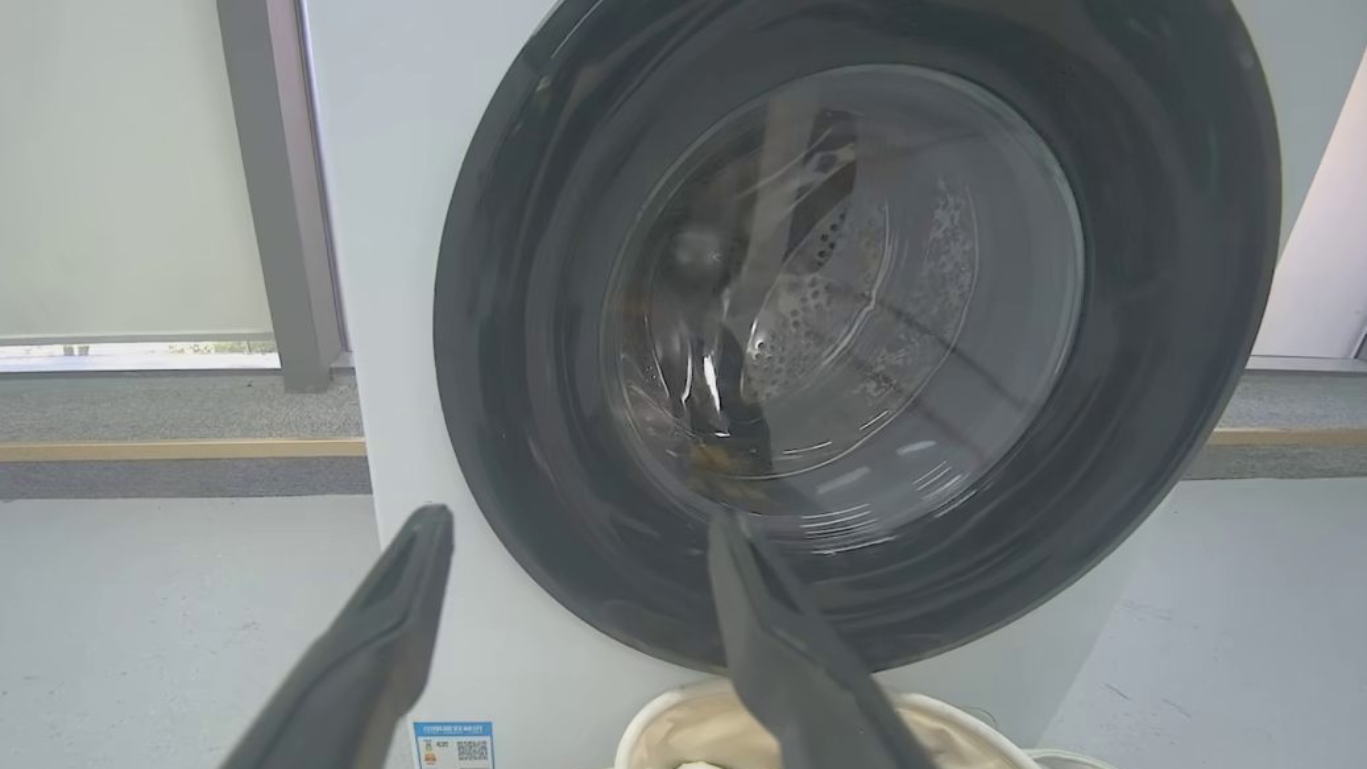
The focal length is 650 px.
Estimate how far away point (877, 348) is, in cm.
43.6
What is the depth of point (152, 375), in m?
1.14
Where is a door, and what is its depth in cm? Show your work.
Location: (1180, 260)
Edge pixels: (435, 333), (1255, 333)
Apparent span = 1255 - 435 = 820 px
True span ≈ 47.0 cm
Depth = focal length · true span / apparent span = 650 · 47.0 / 820 = 37.3 cm
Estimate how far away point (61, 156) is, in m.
1.06
